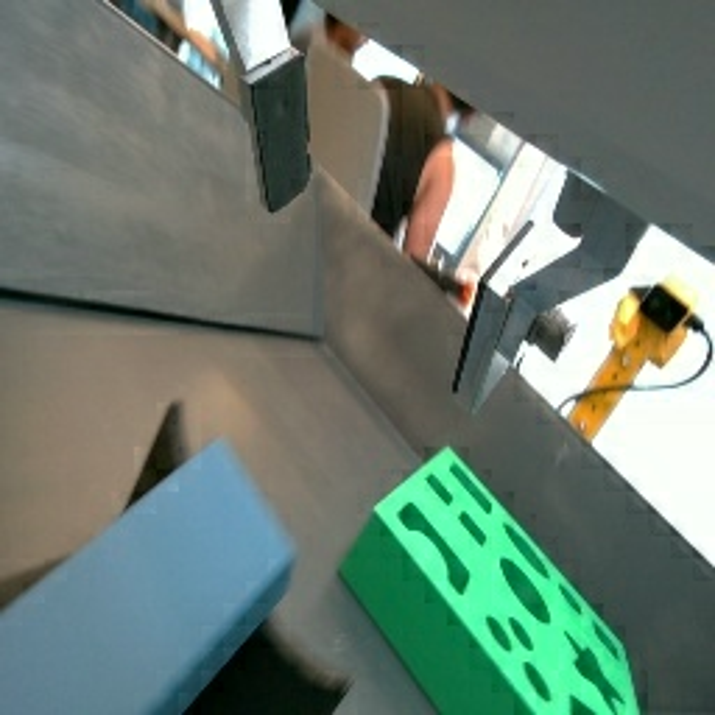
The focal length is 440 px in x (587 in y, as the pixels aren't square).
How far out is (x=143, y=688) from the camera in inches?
5.07

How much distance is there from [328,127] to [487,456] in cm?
90.1

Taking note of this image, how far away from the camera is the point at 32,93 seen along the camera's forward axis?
1.042 feet

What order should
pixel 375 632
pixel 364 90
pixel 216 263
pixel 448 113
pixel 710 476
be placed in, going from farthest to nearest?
1. pixel 710 476
2. pixel 448 113
3. pixel 364 90
4. pixel 216 263
5. pixel 375 632

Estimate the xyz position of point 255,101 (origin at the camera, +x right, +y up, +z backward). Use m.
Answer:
(-0.030, 0.061, -0.138)

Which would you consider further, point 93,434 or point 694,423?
point 694,423

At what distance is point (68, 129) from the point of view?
13.29 inches

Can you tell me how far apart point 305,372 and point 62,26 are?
0.335 m

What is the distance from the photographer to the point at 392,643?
1.002ft

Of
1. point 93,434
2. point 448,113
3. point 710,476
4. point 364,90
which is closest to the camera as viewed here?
point 93,434

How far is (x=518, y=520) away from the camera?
1.737ft

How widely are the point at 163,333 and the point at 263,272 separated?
0.568 feet

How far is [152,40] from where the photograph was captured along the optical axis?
1.387ft

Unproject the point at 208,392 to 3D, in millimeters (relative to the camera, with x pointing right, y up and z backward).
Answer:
(-121, -23, -374)

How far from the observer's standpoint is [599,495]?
508 mm

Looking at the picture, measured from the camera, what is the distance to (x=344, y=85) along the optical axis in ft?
3.863

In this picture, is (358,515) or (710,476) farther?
(710,476)

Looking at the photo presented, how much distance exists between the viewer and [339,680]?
0.160 meters

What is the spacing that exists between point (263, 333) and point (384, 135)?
29.68 inches

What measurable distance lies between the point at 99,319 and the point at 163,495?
0.235 m

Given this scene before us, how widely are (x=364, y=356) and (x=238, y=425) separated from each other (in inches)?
11.10

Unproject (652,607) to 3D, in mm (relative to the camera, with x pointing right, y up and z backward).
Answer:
(332, -206, -473)
